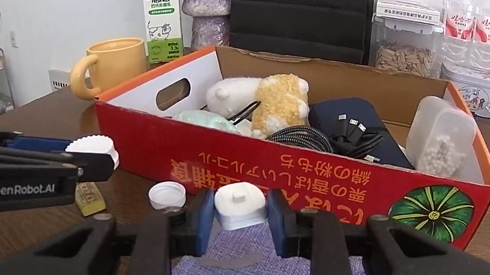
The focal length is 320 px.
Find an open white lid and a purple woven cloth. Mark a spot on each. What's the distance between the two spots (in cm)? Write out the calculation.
Open white lid: pixel (167, 193), depth ~ 25.3 cm
Purple woven cloth: pixel (266, 266), depth ~ 19.4 cm
Gap across the image ~ 8.4 cm
Depth gap = 25.3 - 19.4 = 5.9 cm
Distance = sqrt(gap across the image**2 + depth gap**2) = sqrt(8.4**2 + 5.9**2) = 10.3 cm
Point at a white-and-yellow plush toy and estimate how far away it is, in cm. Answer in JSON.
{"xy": [262, 97], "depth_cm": 33.8}
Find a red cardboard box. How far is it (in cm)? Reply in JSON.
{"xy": [306, 175], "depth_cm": 20.5}
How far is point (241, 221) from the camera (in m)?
0.136
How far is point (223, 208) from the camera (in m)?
0.137
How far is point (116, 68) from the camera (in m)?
0.452
